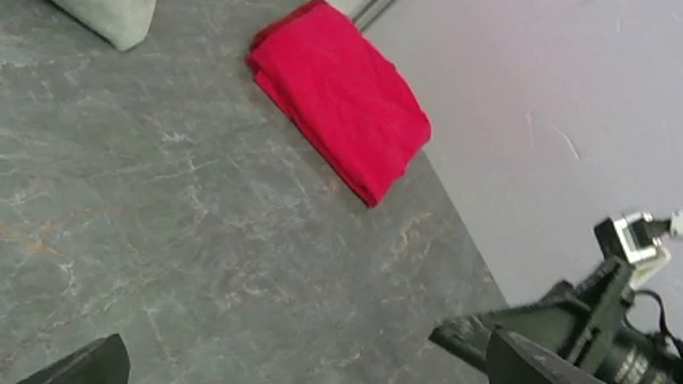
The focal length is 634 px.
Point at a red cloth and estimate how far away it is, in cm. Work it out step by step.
Location: (339, 101)
Opposite edges: (278, 23), (408, 166)
Span in pixels = √((408 − 278)² + (166 − 23)²) = 193 px
Physical span ≈ 22.7 cm
Depth = focal length × physical span / span in pixels = 634 × 22.7 / 193 = 74.6 cm
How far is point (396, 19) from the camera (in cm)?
98.0
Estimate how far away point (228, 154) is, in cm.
57.6
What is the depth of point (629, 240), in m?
0.449
